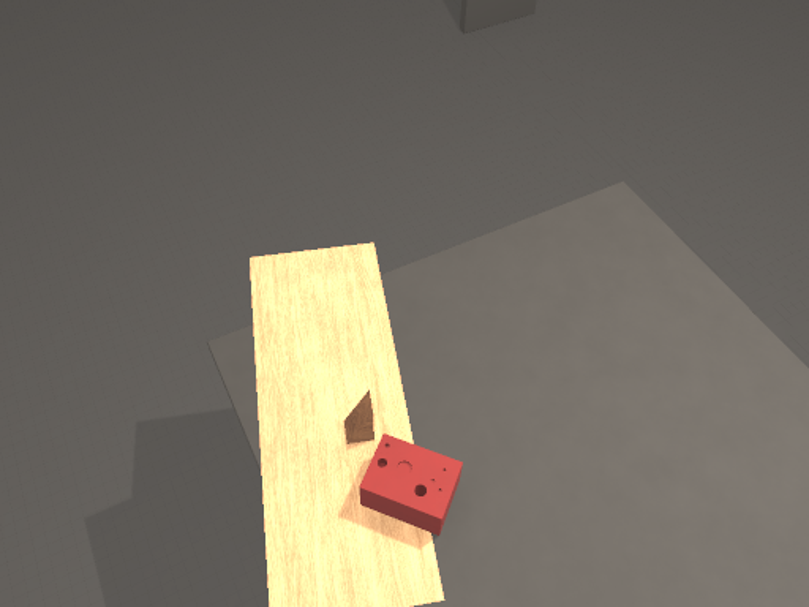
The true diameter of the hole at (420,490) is 0.018m.
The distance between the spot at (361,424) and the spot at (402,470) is 0.104m.
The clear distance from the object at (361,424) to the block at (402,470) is 0.027m.
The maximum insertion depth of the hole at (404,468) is 0.004m.
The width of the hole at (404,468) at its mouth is 0.023m.
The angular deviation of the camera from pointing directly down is 37°.
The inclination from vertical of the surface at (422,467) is 90°.
